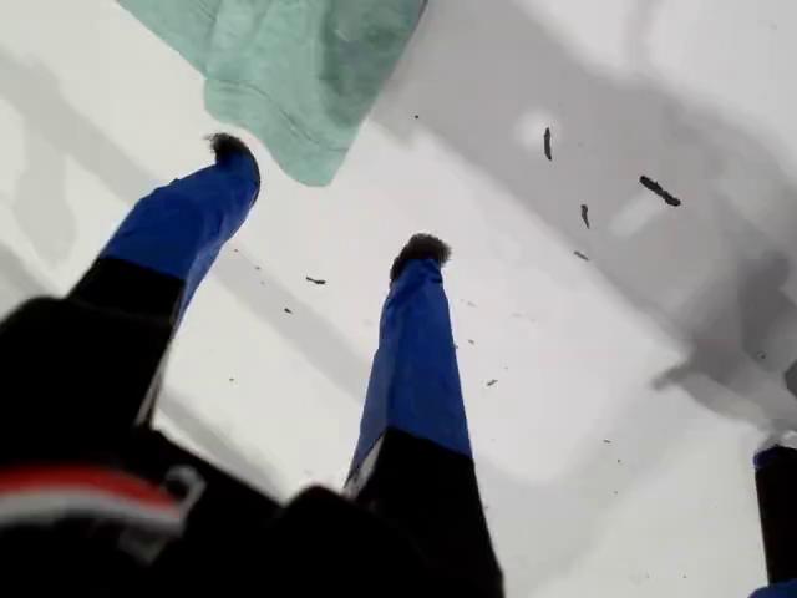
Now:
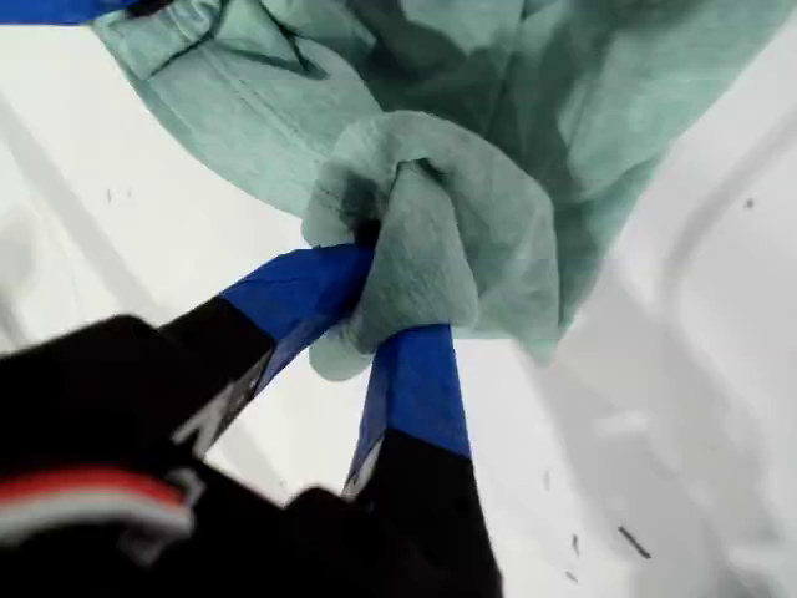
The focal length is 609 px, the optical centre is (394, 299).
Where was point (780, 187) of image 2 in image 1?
out of view
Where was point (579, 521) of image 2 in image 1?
[599, 181]
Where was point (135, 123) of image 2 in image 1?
out of view
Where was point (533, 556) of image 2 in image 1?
[541, 249]
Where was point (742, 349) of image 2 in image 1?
out of view
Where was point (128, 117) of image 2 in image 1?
out of view
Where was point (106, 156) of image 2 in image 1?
out of view
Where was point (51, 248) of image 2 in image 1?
out of view
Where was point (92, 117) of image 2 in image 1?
out of view
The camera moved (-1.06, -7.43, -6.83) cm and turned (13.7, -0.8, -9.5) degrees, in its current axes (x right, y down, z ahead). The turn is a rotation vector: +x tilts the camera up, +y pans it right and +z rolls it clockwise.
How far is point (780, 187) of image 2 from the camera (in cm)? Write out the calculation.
Same point in image 1: out of view, so can't triangulate
Estimated depth: about 19.1 cm
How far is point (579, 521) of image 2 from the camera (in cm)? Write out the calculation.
Same point in image 1: (599, 181)
Lens distortion: small
With the camera's turn undone = (599, 181) rotated by (-13.7, 0.8, 9.5) degrees = (611, 363)
Parallax in y = 363 - 521 = -158 px
Pixels from centre = 363 - 299 = 64 px
Depth = (focal length * move down - pixels from centre * move ahead) / parallax = (609 * (-7.43) - 64 * (-6.83)) / (-158) = (-4524.87 - (-437.12)) / (-158) = -4087.75 / (-158) = 25.9 cm
